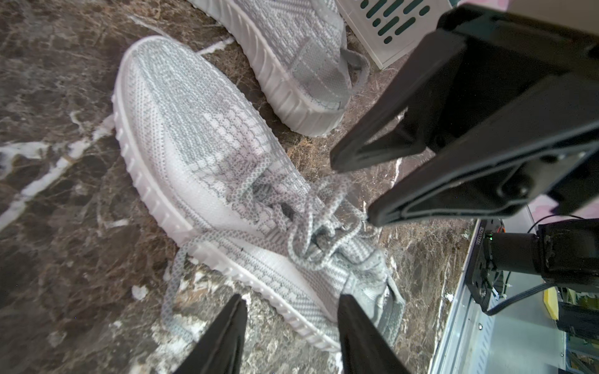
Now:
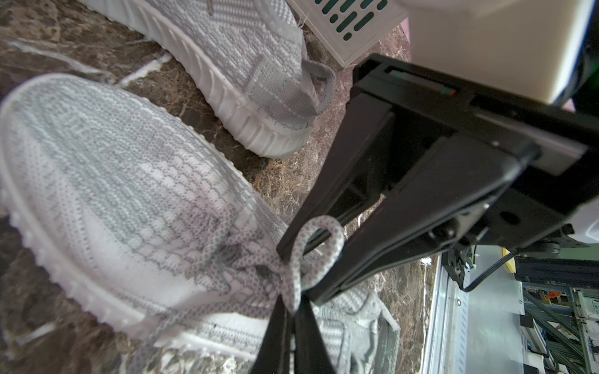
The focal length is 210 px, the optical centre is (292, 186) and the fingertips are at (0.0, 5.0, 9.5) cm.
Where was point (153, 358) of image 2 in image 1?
[189, 272]
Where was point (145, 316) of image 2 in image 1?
[192, 228]
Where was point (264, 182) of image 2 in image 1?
[295, 156]
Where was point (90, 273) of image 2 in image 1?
[161, 182]
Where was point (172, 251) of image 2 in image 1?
[219, 179]
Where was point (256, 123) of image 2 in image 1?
[295, 98]
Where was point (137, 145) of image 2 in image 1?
[203, 98]
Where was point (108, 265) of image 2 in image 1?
[175, 176]
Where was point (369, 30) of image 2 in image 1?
[410, 34]
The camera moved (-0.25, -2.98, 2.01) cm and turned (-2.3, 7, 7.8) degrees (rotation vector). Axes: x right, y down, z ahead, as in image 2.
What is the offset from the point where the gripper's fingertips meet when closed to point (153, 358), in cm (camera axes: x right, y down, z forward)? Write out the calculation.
Same point in image 1: (189, 272)
Lens distortion: small
Without the rotation = (189, 272) rotated by (2.3, -7, -7.8) degrees = (170, 283)
Disparity in y = 283 − 358 = -75 px
Pixels from centre = 283 − 186 = 97 px
Depth = (focal length × move down − pixels from centre × move ahead) ÷ disparity = (210 × (-2.98) − 97 × 2.01) ÷ (-75) = (-625.8 − 194.97) ÷ (-75) = -820.77 ÷ (-75) = 10.9 cm
Right of the camera ≈ -7.2 cm
Down from the camera ≈ 8.5 cm
From the fingertips = (right, down, depth) − fingertips = (-7.2, 8.5, 10.9) − (0.0, 5.0, 9.5) = (-7.2, 3.5, 1.4) cm
Between the fingers? no
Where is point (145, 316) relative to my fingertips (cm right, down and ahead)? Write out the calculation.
Same point in image 1: (192, 228)
Lens distortion: small
Without the rotation = (192, 228) rotated by (2.3, -7, -7.8) degrees = (166, 238)
Disparity in y = 238 − 316 = -78 px
Pixels from centre = 238 − 186 = 52 px
Depth = (focal length × move down − pixels from centre × move ahead) ÷ disparity = (210 × (-2.98) − 52 × 2.01) ÷ (-78) = (-625.8 − 104.52) ÷ (-78) = -730.32 ÷ (-78) = 9.4 cm
Right of the camera ≈ -6.6 cm
Down from the camera ≈ 5.5 cm
From the fingertips = (right, down, depth) − fingertips = (-6.6, 5.5, 9.4) − (0.0, 5.0, 9.5) = (-6.6, 0.5, -0.1) cm
Between the fingers? no
